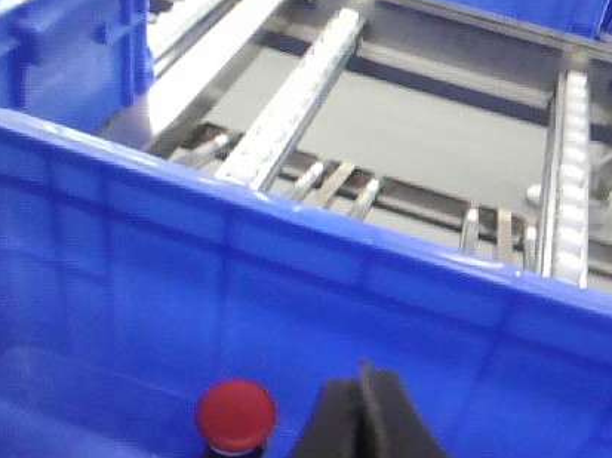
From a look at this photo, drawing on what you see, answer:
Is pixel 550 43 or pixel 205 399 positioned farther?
pixel 550 43

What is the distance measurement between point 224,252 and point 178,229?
0.03m

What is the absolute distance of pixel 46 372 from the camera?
0.44 meters

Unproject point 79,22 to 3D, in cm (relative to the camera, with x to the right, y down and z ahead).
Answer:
(-16.1, -14.7, 53.4)

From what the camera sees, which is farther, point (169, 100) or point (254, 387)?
point (169, 100)

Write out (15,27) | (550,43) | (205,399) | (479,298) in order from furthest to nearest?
(550,43) → (15,27) → (205,399) → (479,298)

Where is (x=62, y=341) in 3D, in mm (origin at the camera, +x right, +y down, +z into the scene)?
(-144, 67, 444)

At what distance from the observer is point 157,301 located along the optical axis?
399 millimetres

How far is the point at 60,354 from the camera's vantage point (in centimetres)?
45.2

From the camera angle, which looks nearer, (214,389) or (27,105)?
(214,389)

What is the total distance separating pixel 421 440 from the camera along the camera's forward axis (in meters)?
0.09

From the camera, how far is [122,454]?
412 mm

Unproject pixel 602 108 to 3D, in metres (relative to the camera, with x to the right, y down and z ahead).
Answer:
(0.386, -0.156, 0.935)

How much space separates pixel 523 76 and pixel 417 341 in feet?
2.29

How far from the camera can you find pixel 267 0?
89.9 cm

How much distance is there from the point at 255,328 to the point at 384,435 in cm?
30.2

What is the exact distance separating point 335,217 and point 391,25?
693mm

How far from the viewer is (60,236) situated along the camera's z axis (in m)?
0.39

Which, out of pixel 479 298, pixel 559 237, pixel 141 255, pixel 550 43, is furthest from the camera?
pixel 550 43

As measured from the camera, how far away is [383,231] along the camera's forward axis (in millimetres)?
341

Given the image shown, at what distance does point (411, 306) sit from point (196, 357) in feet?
0.45

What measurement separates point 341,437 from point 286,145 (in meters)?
0.61

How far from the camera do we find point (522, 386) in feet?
1.17
